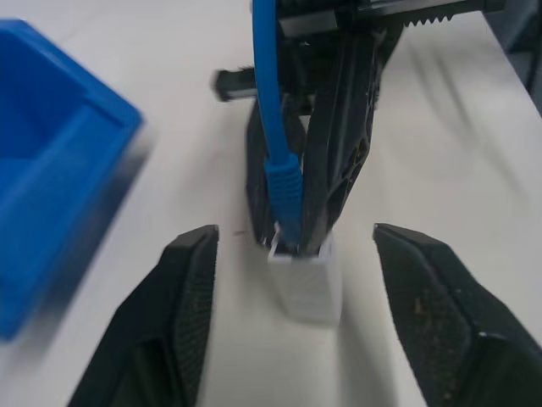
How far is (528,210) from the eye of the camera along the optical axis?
0.145 metres

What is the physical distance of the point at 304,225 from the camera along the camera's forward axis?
0.086m

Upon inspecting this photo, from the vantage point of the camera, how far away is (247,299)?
13.0cm

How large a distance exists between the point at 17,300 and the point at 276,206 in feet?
0.332

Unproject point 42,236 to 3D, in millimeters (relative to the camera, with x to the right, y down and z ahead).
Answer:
(-88, 12, 127)

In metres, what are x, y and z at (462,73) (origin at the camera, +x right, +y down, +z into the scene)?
(0.122, -0.084, 0.211)

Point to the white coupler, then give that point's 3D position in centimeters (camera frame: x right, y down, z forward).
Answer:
(305, 279), at (1.0, 2.2, 9.9)

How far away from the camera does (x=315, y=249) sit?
89 millimetres

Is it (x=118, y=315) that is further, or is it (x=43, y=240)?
(x=43, y=240)

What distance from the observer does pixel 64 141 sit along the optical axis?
144 millimetres

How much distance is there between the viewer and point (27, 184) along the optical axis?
0.126 m

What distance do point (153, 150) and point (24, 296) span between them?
10.7 centimetres

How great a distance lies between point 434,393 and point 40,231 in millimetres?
139

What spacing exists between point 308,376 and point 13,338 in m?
0.104

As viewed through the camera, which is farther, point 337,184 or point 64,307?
point 64,307

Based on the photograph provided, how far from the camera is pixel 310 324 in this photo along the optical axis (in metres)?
0.124

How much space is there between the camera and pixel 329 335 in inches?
4.77

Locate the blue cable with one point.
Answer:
(268, 102)
